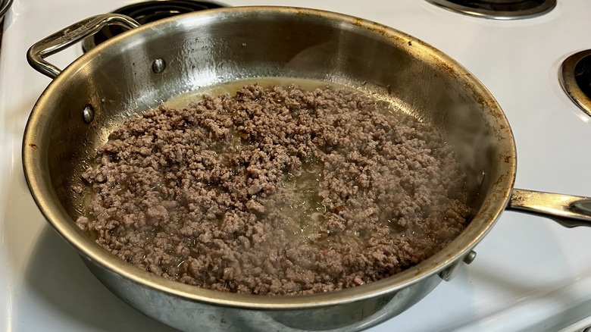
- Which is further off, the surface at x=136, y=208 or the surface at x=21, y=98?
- the surface at x=21, y=98
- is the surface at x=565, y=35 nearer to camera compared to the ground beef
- no
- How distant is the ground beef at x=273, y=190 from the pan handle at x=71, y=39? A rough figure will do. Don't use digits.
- seventeen centimetres
